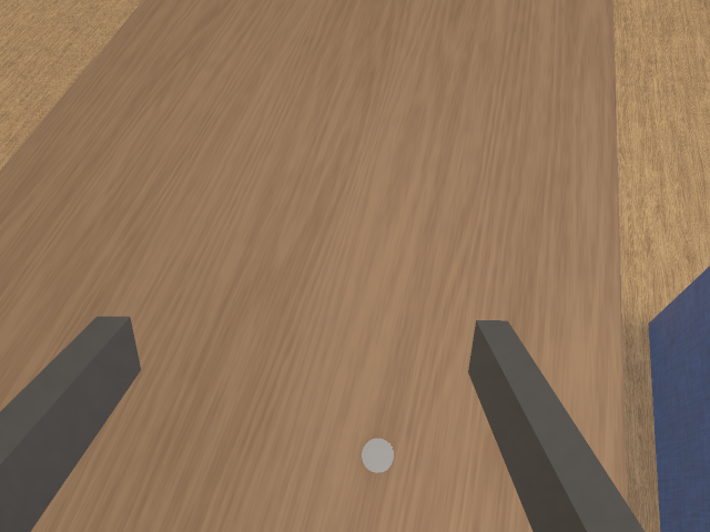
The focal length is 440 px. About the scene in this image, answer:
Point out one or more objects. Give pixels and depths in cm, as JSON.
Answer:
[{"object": "coin", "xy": [377, 454], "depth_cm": 30.5}]

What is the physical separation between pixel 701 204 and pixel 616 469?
1.379 m

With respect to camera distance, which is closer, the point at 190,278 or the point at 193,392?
the point at 193,392

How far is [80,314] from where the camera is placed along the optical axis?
0.402m

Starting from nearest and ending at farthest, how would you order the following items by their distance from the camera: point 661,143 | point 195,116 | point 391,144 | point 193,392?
point 193,392, point 391,144, point 195,116, point 661,143

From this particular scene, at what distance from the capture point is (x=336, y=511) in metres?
0.293

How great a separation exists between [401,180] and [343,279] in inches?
4.73

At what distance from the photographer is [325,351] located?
0.351 metres

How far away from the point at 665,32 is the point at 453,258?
6.441 feet

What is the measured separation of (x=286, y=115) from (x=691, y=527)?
1013 millimetres

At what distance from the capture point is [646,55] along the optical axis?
1669 mm

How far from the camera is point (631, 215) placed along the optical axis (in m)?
1.329

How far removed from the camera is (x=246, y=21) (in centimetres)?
61.5

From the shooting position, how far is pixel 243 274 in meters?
0.400

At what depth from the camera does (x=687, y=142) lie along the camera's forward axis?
1438mm

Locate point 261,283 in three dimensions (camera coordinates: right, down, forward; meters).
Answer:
(-0.083, 0.015, 0.392)

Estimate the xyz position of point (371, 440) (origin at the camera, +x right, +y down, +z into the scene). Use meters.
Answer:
(0.011, 0.122, 0.311)

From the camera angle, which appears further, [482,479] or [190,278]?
[190,278]
